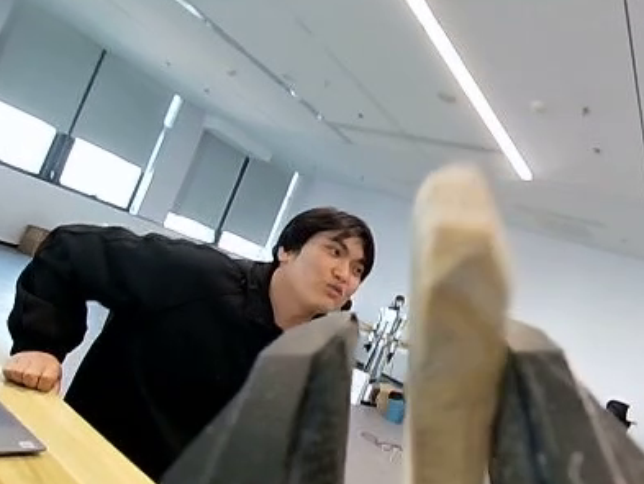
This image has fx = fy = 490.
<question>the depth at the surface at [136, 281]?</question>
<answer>98.2 centimeters</answer>
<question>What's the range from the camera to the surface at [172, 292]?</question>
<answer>98.2 centimeters</answer>
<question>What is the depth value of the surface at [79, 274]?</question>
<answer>98.9 centimeters</answer>
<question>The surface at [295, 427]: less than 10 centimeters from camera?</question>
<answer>yes</answer>
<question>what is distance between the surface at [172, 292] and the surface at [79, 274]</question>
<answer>16.4 centimeters</answer>
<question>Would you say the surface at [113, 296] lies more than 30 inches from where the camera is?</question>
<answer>yes</answer>
